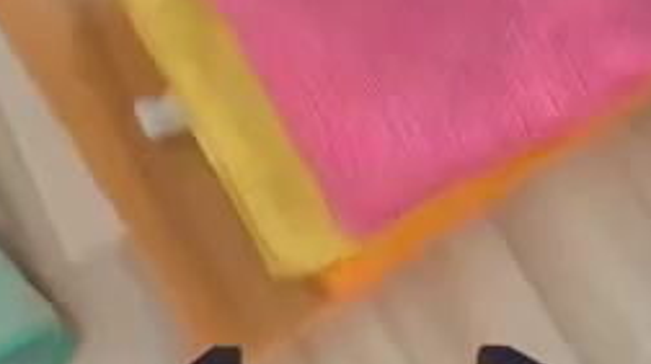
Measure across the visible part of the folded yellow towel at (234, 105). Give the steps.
True size: about 3.4 cm
Opposite edges: (187, 132), (261, 91)
Size in the image = sqrt((261 - 187)^2 + (132 - 91)^2) = 85 px
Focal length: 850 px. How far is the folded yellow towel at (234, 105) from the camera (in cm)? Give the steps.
Depth = focal length * true size / size in the image = 850 * 3.4 / 85 = 34.0 cm
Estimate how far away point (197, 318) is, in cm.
34.0
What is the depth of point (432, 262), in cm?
33.3
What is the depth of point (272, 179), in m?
0.320
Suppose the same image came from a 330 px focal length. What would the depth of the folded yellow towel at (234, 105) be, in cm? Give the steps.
Depth = focal length * true size / size in the image = 330 * 3.4 / 85 = 13.2 cm
